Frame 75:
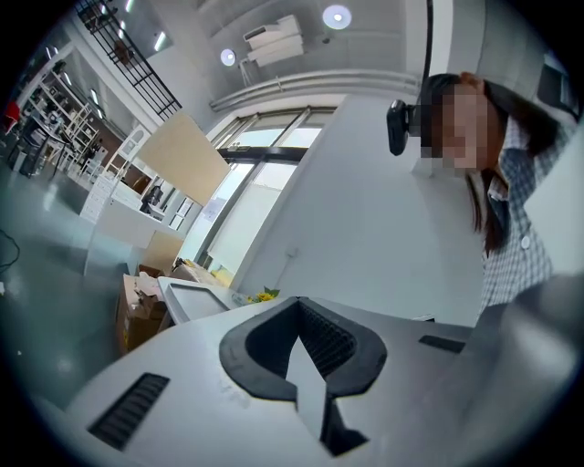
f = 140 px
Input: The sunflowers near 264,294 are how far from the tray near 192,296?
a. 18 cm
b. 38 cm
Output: b
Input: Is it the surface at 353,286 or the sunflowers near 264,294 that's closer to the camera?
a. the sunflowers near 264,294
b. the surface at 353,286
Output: a
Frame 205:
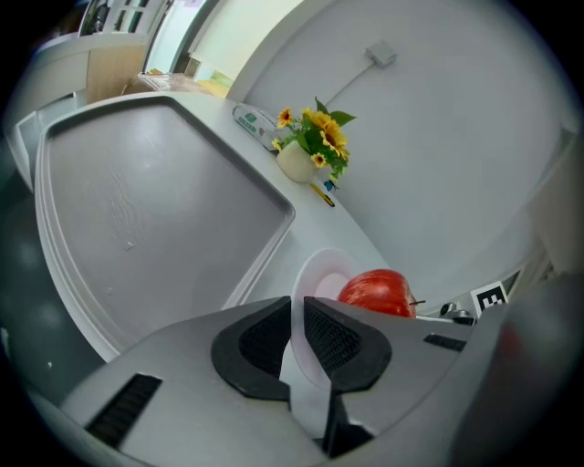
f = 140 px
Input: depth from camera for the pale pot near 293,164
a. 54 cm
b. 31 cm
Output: b
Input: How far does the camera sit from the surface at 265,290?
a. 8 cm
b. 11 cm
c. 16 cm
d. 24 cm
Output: c
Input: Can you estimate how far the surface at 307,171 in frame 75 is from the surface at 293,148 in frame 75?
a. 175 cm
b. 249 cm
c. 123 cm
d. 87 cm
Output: d
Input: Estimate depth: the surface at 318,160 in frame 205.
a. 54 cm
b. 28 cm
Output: b
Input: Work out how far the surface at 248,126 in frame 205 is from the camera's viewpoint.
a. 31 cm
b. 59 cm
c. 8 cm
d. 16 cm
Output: a
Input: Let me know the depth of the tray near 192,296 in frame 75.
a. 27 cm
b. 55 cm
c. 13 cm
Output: b
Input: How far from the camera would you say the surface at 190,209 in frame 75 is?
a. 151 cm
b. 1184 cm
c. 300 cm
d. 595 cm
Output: a
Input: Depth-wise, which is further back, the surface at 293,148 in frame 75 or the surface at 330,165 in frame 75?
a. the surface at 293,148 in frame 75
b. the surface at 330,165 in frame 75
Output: a
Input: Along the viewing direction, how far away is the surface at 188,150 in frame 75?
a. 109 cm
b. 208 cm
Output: a
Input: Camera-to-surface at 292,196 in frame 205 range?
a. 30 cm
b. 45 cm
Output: a
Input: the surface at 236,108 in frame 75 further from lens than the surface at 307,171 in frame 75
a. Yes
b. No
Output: a
